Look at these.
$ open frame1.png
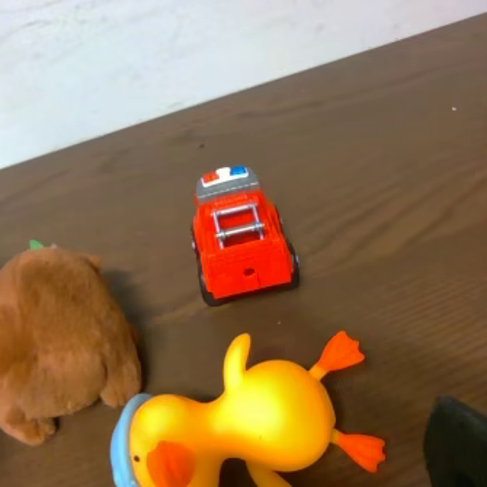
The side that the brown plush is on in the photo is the left.
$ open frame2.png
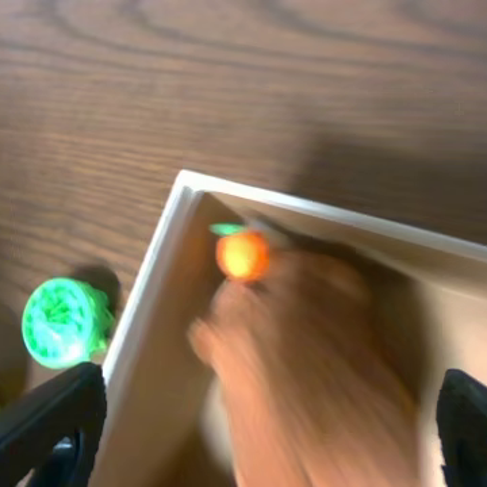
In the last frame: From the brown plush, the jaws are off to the left as seen in the photo.
